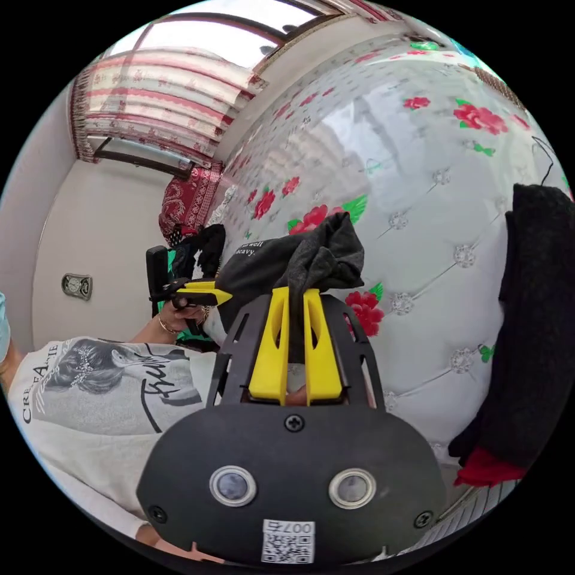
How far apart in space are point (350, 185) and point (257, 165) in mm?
812

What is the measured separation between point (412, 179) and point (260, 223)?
523 mm

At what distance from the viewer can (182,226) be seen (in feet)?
5.636

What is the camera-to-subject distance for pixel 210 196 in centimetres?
180.0

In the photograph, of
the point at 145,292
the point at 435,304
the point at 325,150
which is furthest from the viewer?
the point at 145,292

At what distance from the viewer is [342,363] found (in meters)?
0.069

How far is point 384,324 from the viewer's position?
0.762 feet

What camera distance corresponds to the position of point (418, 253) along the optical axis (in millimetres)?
205

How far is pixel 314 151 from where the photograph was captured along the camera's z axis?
1.466 feet

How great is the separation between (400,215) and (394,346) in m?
0.216

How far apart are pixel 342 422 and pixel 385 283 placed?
25.0 cm

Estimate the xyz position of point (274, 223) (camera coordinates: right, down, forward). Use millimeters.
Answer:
(-46, -243, 539)

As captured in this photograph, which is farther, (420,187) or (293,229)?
(293,229)

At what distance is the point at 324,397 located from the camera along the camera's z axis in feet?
0.191

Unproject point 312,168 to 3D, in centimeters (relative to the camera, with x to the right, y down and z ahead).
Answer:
(7.9, -39.4, 43.6)

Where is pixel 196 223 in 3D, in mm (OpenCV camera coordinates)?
(-1111, -869, 1756)

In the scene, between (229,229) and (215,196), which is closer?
(229,229)

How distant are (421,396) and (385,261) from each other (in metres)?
0.215

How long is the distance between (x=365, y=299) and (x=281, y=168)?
65.5 centimetres

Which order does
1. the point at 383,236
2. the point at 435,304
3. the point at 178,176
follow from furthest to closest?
the point at 178,176 → the point at 383,236 → the point at 435,304

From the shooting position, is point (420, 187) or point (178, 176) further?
point (178, 176)

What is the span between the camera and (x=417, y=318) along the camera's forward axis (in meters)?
0.195

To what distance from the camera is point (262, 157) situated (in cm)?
81.1
